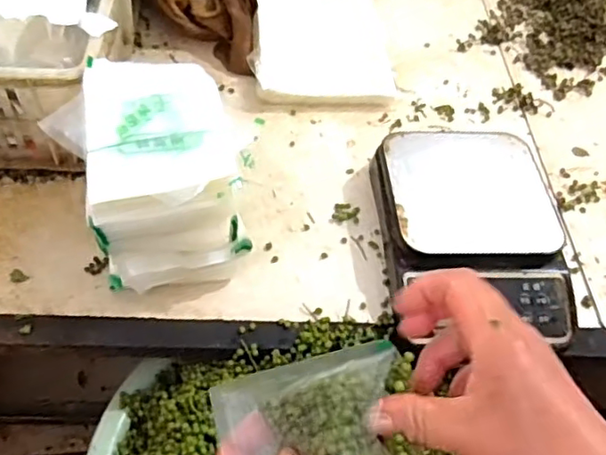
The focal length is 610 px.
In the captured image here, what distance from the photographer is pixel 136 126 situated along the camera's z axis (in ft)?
1.56

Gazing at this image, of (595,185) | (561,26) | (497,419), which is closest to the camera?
(497,419)

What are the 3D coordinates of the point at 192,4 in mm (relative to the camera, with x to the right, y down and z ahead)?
(-130, -262, 711)

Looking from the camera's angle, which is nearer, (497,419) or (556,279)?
(497,419)

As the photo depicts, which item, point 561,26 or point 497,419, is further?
point 561,26

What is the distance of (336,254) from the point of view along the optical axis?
1.874ft

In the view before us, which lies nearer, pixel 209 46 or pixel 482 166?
pixel 482 166

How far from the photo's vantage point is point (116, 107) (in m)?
0.48

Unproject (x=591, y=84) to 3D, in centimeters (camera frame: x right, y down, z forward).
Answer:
(35.1, -17.5, 75.6)

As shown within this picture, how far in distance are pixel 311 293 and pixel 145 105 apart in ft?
0.70

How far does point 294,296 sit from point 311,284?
0.068 ft

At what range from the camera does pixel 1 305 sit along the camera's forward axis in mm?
506

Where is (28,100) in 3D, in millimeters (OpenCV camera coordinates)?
(-237, -110, 517)

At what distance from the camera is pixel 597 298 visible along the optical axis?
0.57 meters

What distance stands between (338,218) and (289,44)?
23.1 cm

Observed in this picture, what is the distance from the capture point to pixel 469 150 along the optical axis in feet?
1.96

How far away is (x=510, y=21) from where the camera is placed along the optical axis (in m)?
0.82

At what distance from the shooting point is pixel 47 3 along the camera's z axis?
0.51 m

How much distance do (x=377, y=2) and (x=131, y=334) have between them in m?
0.56

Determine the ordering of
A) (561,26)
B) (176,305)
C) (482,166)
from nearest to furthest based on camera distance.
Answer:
1. (176,305)
2. (482,166)
3. (561,26)

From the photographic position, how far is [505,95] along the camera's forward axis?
0.73m

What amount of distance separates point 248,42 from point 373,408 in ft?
1.66

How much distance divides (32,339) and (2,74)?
0.22 meters
